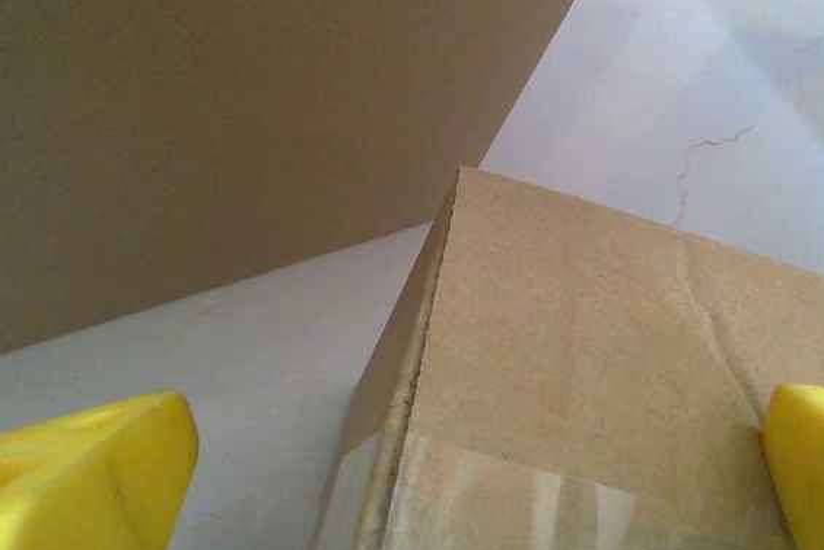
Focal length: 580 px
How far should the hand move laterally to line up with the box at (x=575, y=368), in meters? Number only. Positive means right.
+0.014

